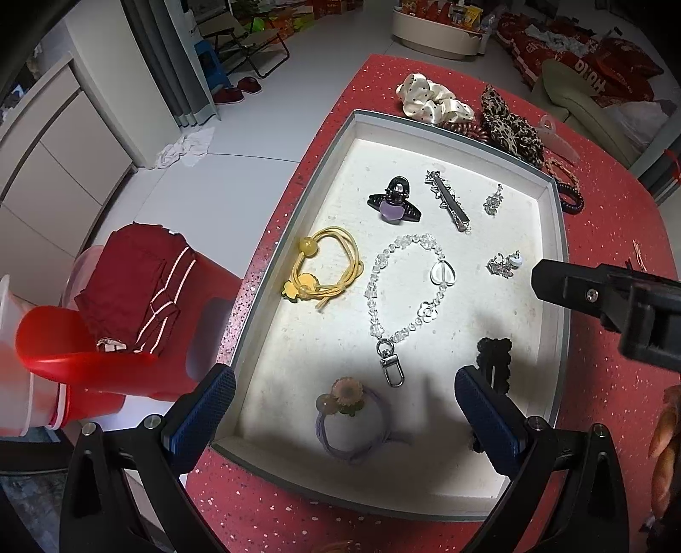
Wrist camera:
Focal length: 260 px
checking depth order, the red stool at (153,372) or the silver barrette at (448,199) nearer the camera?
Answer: the silver barrette
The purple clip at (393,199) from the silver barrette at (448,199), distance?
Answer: approximately 0.054m
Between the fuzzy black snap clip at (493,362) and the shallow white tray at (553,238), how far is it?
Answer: approximately 0.129m
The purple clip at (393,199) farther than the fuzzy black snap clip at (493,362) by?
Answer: approximately 0.024m
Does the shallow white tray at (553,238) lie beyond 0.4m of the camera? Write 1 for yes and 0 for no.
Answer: 0
